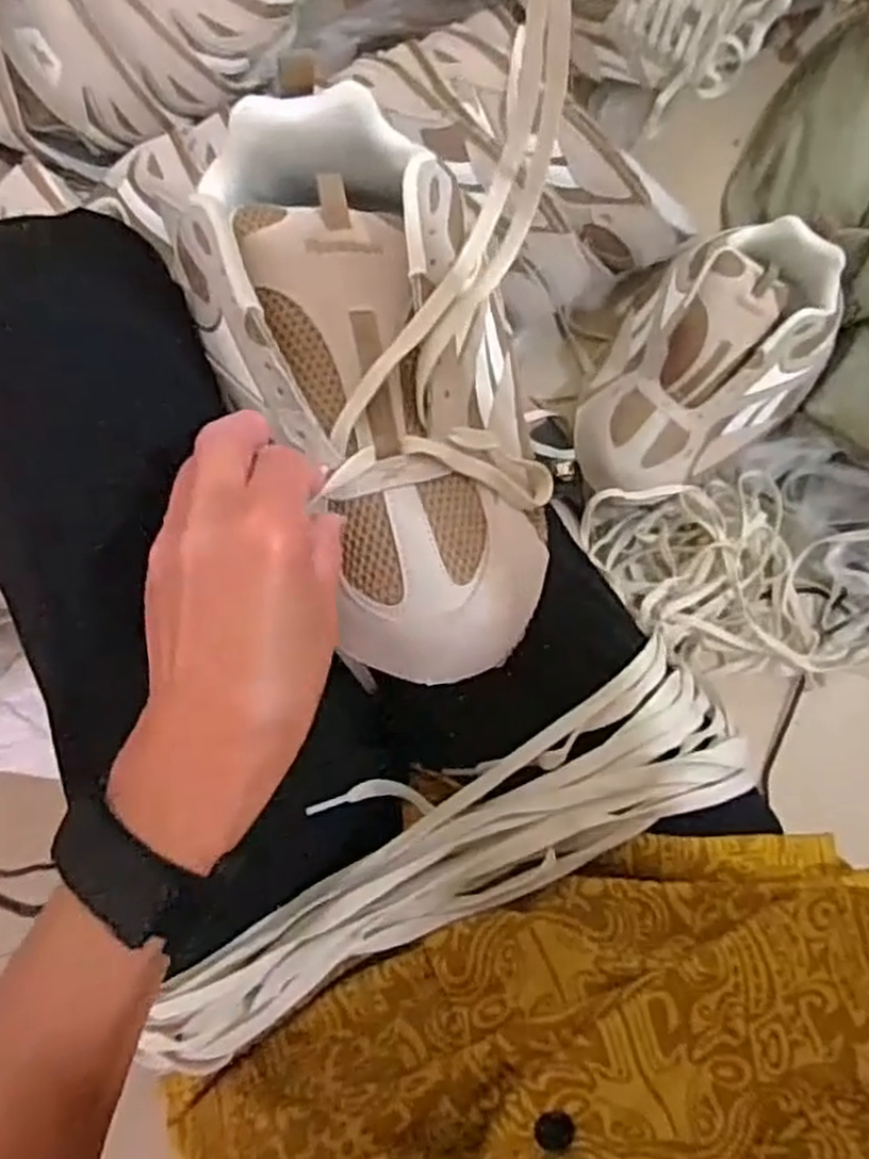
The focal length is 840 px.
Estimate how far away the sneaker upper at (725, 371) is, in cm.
66.8
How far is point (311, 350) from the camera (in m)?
0.315
